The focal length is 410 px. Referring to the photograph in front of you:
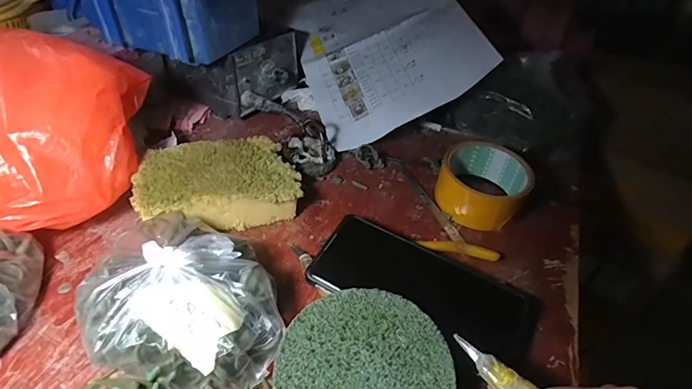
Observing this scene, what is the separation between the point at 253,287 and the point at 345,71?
34.7 cm

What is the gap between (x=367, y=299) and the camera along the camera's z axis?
0.941 feet

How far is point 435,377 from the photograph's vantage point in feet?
0.822

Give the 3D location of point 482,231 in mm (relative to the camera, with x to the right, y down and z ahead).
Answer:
(134, 36, 401)

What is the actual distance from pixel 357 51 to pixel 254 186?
27.3cm

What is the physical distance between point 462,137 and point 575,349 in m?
0.281

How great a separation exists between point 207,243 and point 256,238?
83 millimetres

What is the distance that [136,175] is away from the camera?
1.174ft

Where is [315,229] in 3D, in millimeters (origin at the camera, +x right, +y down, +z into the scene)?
(-28, 32, 382)

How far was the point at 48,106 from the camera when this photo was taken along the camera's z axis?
295mm

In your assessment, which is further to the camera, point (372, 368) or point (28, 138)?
point (28, 138)

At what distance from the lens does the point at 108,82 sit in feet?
1.046

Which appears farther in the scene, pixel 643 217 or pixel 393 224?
pixel 643 217

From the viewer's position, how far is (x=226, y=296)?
0.871 ft

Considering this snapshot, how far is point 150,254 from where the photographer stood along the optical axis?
264mm

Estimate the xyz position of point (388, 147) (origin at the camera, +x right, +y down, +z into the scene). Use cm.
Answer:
(5.1, -5.7, 49.5)

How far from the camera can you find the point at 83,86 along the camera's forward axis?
0.307 meters

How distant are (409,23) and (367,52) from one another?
2.66 inches

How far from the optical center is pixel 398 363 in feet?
0.843

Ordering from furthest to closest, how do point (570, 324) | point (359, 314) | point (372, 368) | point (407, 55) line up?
1. point (407, 55)
2. point (570, 324)
3. point (359, 314)
4. point (372, 368)

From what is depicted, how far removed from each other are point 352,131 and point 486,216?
182mm

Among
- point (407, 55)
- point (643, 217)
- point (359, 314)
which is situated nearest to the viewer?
point (359, 314)
